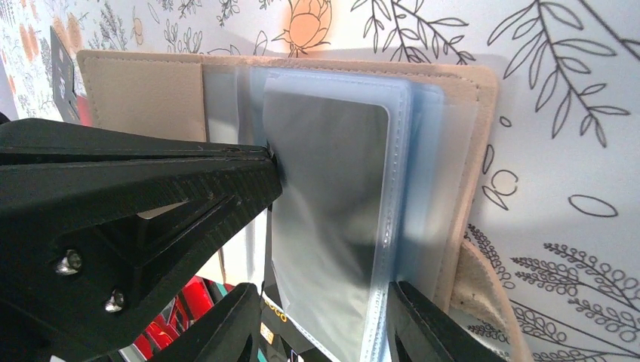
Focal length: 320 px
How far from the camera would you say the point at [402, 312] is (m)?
0.080 metres
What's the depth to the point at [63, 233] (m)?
0.080 metres
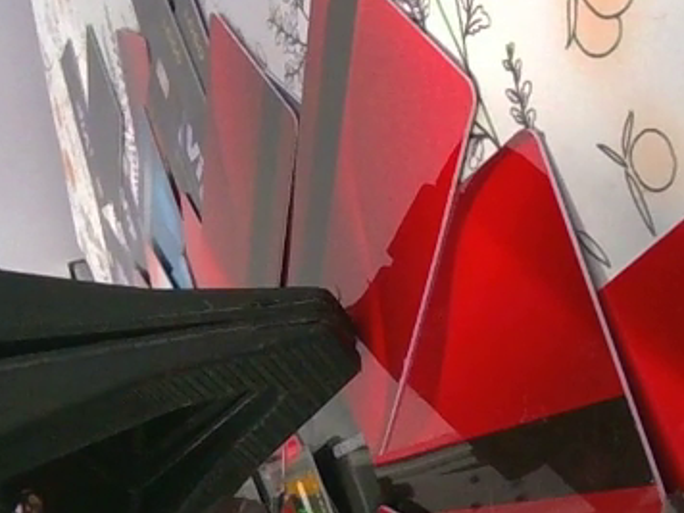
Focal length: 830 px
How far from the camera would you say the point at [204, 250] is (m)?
0.268 metres
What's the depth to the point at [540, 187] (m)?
0.103 metres
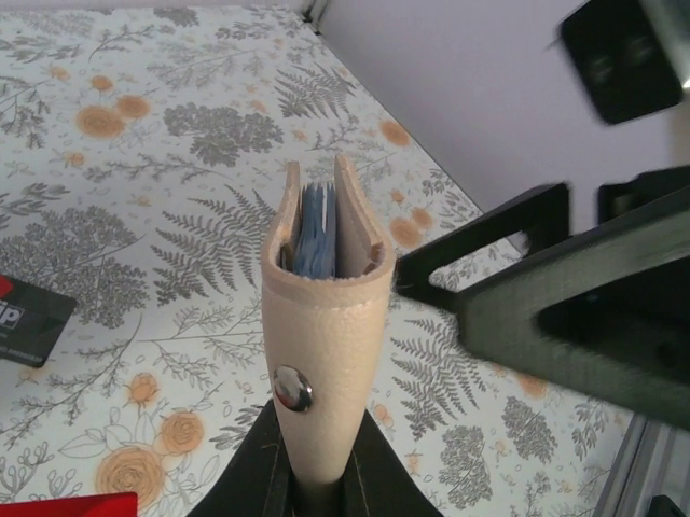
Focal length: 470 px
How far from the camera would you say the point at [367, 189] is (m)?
0.535 metres
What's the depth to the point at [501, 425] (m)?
0.437 metres
